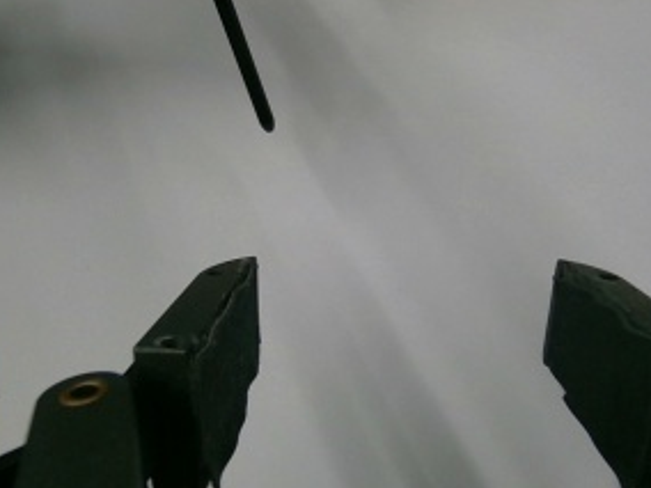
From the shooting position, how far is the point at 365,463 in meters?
0.16

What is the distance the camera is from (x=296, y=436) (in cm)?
16.9

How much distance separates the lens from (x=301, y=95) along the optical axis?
263 millimetres

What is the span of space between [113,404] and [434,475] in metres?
0.12

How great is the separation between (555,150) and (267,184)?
0.13 meters

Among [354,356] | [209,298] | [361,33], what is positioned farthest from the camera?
[361,33]

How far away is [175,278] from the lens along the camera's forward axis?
0.696 ft

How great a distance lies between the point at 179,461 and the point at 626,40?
28.7 cm

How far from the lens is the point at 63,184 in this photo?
25.3 centimetres

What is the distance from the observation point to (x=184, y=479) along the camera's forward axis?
0.07 metres

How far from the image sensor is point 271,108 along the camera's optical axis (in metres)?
0.26

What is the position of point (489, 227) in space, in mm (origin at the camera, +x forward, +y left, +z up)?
(202, -68, 7)

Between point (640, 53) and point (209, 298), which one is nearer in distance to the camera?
point (209, 298)

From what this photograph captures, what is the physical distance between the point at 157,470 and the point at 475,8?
0.29m

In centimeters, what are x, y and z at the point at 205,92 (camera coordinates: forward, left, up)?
(27.5, 6.5, 8.2)

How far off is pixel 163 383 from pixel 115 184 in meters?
0.20

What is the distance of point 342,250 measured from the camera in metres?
0.21

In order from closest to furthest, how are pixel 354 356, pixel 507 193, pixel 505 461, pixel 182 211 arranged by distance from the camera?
1. pixel 505 461
2. pixel 354 356
3. pixel 507 193
4. pixel 182 211

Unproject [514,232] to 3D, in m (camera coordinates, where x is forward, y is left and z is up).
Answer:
(0.199, -0.077, 0.005)

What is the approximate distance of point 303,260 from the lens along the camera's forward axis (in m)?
0.21

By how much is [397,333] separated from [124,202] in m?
0.14

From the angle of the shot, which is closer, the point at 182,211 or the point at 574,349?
the point at 574,349
